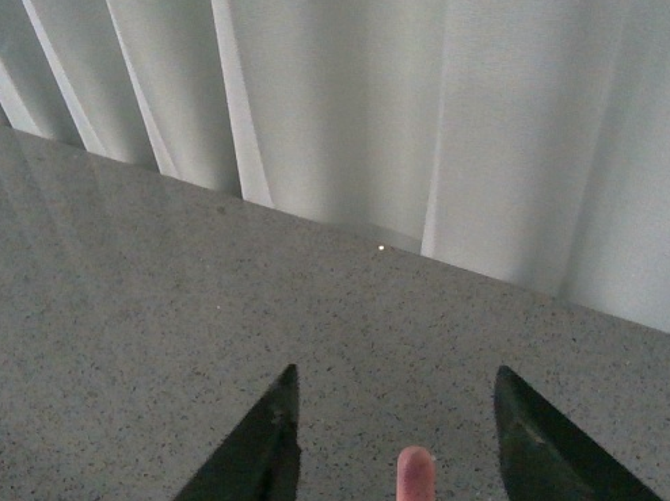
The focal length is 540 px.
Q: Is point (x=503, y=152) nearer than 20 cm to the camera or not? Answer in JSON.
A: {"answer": false}
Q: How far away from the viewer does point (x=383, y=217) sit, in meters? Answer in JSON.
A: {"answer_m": 0.553}
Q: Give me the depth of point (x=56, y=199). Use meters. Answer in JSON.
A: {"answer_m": 0.635}
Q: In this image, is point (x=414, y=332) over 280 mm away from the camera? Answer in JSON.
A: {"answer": true}
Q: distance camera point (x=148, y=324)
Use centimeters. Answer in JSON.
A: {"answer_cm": 45.4}
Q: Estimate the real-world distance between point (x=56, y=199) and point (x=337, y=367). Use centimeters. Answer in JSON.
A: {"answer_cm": 43.0}
